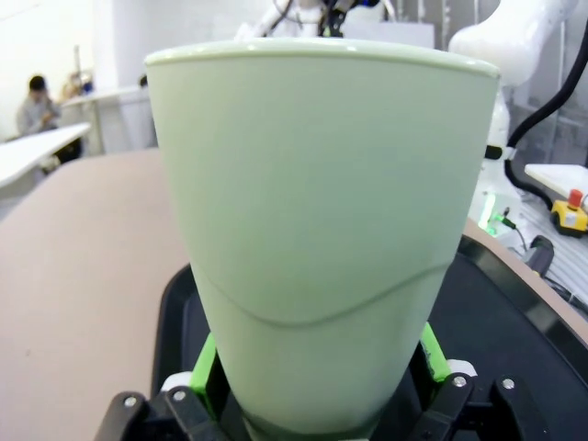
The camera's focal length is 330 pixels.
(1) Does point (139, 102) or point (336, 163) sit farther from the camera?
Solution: point (139, 102)
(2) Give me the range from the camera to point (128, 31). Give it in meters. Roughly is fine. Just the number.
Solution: 3.0
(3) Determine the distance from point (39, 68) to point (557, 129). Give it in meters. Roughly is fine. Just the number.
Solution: 5.2
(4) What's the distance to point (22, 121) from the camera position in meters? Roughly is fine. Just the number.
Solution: 2.4
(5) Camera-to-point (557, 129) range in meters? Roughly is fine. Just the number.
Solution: 2.1
